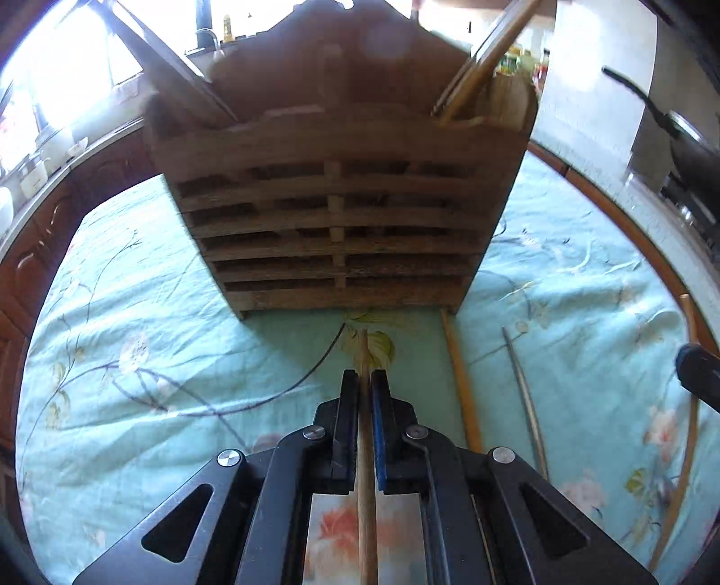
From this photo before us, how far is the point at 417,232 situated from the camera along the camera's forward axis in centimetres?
11.3

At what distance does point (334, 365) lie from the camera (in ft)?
0.408

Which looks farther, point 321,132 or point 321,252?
point 321,252

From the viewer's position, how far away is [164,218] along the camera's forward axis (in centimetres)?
20.3

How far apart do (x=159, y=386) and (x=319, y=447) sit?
0.344 ft

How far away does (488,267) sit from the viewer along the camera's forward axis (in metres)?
0.164

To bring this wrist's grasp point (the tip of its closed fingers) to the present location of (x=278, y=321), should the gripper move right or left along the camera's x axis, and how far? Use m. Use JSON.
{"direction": "left", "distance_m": 0.044}

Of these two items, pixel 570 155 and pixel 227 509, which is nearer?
pixel 227 509

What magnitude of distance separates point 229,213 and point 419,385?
0.356ft

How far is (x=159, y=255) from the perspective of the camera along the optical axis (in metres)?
0.171

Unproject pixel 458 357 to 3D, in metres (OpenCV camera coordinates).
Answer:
(0.045, 0.024, 0.125)

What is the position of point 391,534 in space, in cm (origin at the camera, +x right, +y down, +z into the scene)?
(1.0, 8.6, 7.9)

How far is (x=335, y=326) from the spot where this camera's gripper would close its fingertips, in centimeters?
3.0

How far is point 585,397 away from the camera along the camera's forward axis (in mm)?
109

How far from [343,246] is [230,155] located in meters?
0.059

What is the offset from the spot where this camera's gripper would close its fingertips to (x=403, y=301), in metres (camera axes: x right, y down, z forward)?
(0.020, -0.038, 0.007)

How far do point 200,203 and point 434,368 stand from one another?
0.123 metres

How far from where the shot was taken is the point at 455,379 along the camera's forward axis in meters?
0.120

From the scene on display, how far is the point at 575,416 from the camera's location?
0.104 m

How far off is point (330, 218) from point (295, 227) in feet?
0.046

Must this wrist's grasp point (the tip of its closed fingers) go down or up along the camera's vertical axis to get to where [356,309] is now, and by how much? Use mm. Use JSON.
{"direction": "up", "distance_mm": 34}

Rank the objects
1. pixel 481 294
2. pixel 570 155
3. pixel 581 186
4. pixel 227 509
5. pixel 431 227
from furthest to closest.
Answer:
pixel 570 155, pixel 581 186, pixel 481 294, pixel 431 227, pixel 227 509

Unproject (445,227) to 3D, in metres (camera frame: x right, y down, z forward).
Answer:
(0.033, -0.033, 0.108)

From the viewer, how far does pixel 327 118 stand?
0.070m

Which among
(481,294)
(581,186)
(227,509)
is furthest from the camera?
(581,186)

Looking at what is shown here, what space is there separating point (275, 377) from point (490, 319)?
0.375 ft

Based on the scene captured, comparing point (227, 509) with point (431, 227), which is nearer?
point (227, 509)
